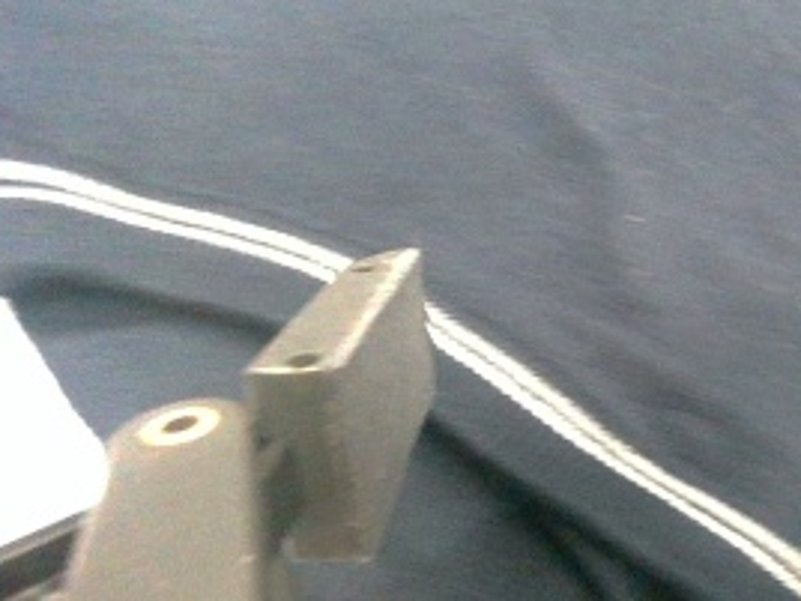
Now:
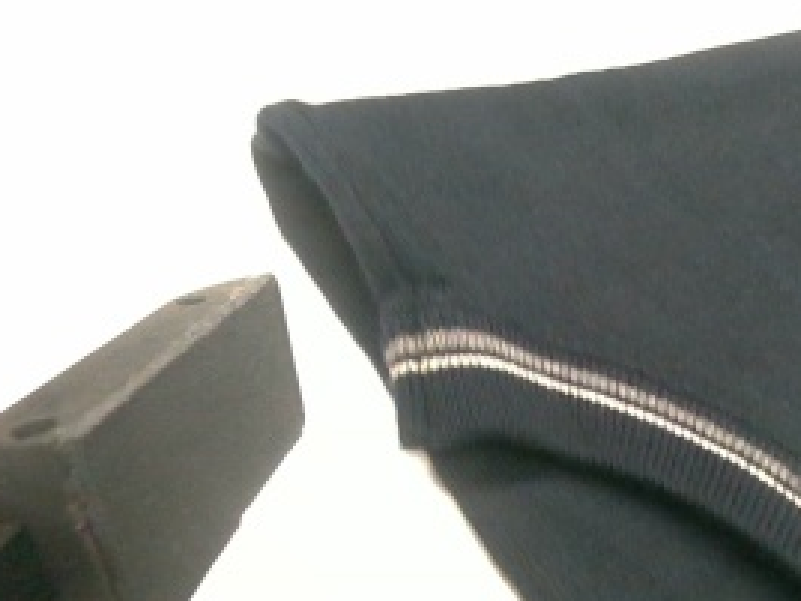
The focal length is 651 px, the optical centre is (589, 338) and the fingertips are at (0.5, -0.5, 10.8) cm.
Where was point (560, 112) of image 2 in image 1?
out of view
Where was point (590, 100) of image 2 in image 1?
out of view
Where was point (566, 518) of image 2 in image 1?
[162, 360]
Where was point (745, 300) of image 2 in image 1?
[429, 145]
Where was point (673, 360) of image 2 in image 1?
[319, 200]
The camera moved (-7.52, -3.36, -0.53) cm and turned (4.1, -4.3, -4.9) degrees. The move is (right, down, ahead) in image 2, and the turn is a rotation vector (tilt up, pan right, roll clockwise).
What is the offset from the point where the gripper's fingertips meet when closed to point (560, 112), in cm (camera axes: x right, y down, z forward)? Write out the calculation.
Same point in image 1: out of view, so can't triangulate
Depth: about 23.3 cm
Right of the camera = (x - centre x) * depth / focal length = (560 - 589) * 23.3 / 651 = -1.0 cm
Down from the camera = (y - centre y) * depth / focal length = (112 - 338) * 23.3 / 651 = -8.1 cm
From the fingertips = (right, down, depth) - fingertips = (-1.0, -8.1, 23.3) - (0.5, -0.5, 10.8) = (-1.5, -7.6, 12.5) cm
Would closing now pinch that exact spot? no
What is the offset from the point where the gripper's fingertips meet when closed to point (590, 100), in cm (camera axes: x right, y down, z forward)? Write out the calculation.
Same point in image 1: out of view, so can't triangulate
Depth: about 24.2 cm
Right of the camera = (x - centre x) * depth / focal length = (590 - 589) * 24.2 / 651 = 0.0 cm
Down from the camera = (y - centre y) * depth / focal length = (100 - 338) * 24.2 / 651 = -8.8 cm
From the fingertips = (right, down, depth) - fingertips = (0.0, -8.8, 24.2) - (0.5, -0.5, 10.8) = (-0.5, -8.3, 13.4) cm
Would closing now pinch that exact spot? no
